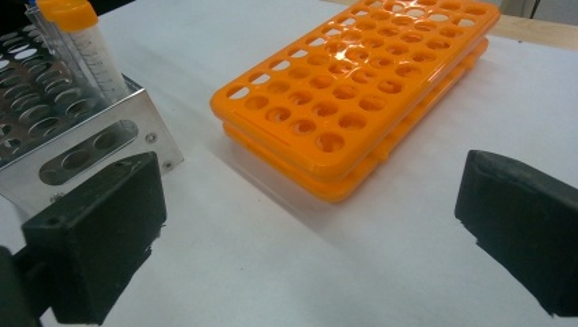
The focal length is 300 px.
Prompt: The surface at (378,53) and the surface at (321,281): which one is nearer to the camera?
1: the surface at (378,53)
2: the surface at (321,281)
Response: 2

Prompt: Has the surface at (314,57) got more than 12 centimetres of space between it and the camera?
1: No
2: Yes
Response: 2

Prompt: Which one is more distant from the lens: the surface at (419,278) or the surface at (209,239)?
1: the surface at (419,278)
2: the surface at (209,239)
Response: 2

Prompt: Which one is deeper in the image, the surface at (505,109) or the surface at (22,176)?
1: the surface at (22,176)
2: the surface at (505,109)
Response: 2

